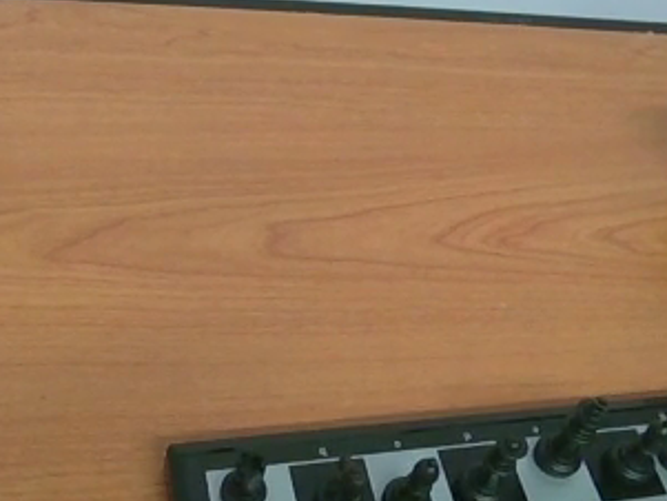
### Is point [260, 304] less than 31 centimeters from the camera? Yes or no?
no

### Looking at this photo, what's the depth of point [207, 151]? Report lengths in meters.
roughly 0.469 meters

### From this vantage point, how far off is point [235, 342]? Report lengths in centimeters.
roughly 39.1 centimeters

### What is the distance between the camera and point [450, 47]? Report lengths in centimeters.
roughly 58.2 centimeters

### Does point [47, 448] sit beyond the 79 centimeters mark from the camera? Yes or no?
no

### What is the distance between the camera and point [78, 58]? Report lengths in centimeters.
roughly 49.9 centimeters

